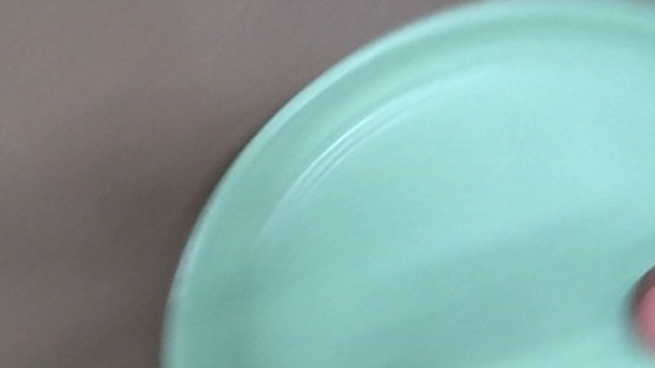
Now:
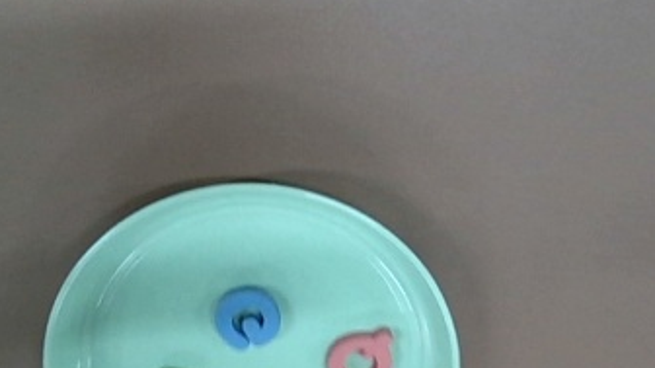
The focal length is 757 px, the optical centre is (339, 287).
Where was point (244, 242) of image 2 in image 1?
[453, 149]
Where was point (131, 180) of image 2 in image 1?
[245, 98]
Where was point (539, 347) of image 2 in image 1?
out of view
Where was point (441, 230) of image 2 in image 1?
out of view
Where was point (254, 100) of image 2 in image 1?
out of view
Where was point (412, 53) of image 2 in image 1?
out of view
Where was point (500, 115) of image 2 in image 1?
out of view
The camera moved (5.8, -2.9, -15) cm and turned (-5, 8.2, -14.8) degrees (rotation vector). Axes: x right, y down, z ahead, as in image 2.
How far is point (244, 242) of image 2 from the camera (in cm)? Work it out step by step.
Same point in image 1: (453, 149)
Lens distortion: small
With the camera's turn undone = (453, 149) rotated by (5, -8.2, 14.8) degrees = (386, 103)
Parallax in x = 386 - 244 = 142 px
Pixels from centre = 386 - 339 = 47 px
Depth = (focal length · move right - pixels from centre · move ahead) / parallax = (757 · 5.8 - 47 · (-15)) / 142 = (4390.6 - (-705)) / 142 = 5095.6 / 142 = 35.9 cm
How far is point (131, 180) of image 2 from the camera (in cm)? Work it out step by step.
Same point in image 1: (245, 98)
Lens distortion: small
With the camera's turn undone = (245, 98) rotated by (5, -8.2, 14.8) degrees = (193, -12)
Parallax in y = -12 - 180 = -192 px
Pixels from centre = -12 - 287 = -299 px
Depth = (focal length · move down - pixels from centre · move ahead) / parallax = (757 · (-2.9) - (-299) · (-15)) / (-192) = (-2195.3 - 4485) / (-192) = -6680.3 / (-192) = 34.8 cm
